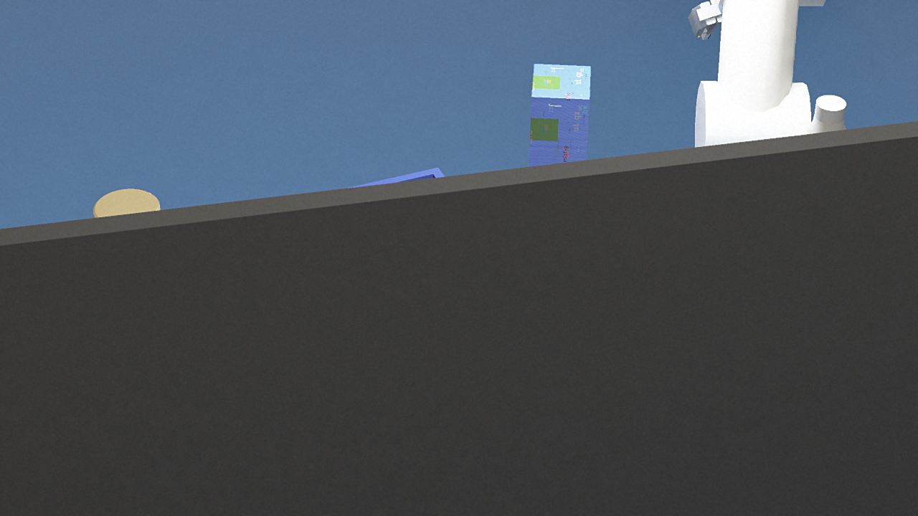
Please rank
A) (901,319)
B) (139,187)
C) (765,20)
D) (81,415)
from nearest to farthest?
(81,415), (901,319), (765,20), (139,187)

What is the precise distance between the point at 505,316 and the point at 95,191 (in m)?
2.35

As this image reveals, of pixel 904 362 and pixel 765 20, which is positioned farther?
pixel 765 20

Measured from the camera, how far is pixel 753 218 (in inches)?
55.22

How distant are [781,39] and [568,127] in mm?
257

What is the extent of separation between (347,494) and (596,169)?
1.121 feet

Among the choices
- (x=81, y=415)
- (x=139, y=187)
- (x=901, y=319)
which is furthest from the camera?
(x=139, y=187)

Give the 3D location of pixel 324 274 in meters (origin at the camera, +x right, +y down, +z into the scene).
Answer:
(-0.098, 0.012, 1.346)

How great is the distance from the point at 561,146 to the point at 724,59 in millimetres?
209

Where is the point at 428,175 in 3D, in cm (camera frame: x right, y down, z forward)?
(-3.5, -9.5, 211.4)

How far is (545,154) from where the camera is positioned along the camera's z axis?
2122mm

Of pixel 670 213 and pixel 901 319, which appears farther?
pixel 901 319

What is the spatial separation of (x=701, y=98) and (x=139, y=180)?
180.1 centimetres

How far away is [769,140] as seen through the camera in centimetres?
138.4

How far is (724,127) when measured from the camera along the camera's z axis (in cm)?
205.8

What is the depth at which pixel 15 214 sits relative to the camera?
3.57 metres

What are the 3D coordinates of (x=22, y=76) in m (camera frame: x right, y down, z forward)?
(-0.938, -0.391, 3.981)

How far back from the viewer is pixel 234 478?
4.735 ft

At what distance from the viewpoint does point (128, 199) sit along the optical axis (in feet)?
6.84

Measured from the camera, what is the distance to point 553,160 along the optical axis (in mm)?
2126

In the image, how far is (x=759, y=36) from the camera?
202.5 centimetres

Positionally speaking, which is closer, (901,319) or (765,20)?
(901,319)

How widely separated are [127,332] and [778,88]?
96.1 cm
